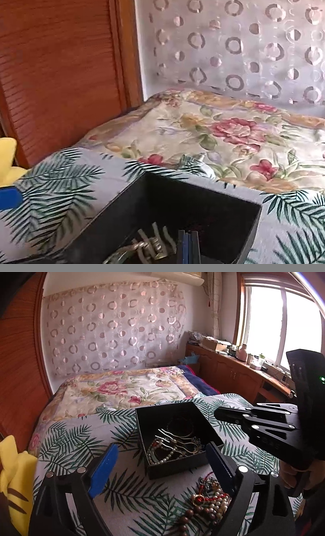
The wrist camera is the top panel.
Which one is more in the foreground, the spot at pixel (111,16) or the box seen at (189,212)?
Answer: box seen at (189,212)
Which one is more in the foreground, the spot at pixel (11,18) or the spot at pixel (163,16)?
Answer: spot at pixel (11,18)
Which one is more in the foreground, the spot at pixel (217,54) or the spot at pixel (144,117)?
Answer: spot at pixel (144,117)
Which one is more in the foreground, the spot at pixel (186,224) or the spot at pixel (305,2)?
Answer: spot at pixel (186,224)
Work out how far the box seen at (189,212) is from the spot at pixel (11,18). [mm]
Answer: 929
